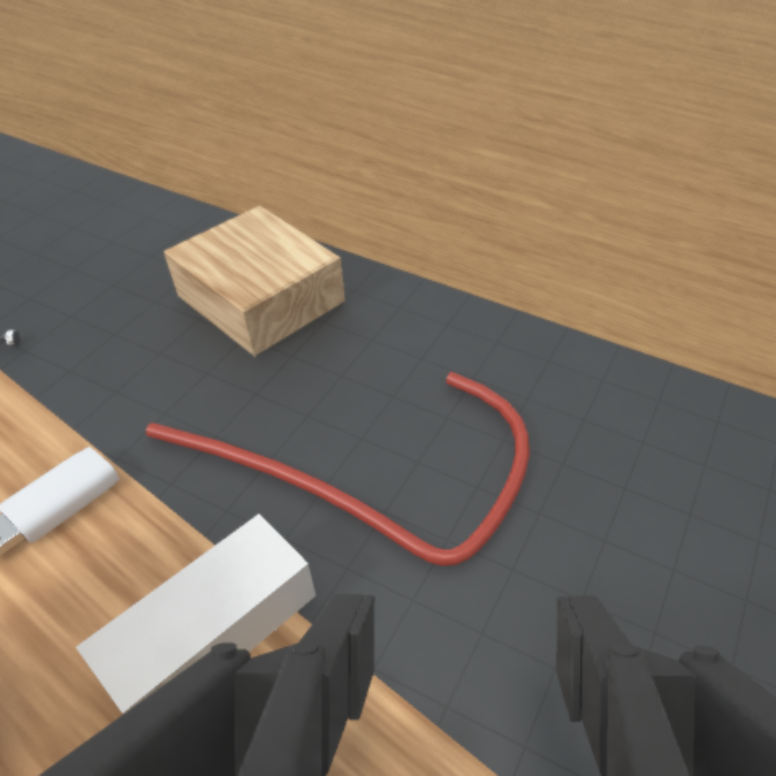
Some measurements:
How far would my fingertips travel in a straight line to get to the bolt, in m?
approximately 0.255 metres
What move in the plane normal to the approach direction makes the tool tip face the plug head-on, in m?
0.148 metres to the left; 0.016 metres up
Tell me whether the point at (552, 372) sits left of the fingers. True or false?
false
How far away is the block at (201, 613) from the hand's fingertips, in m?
approximately 0.089 metres
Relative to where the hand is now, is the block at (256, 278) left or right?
left
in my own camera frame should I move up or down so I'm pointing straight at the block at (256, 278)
up
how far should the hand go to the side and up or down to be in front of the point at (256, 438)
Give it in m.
0.085 metres to the left; 0.035 metres up
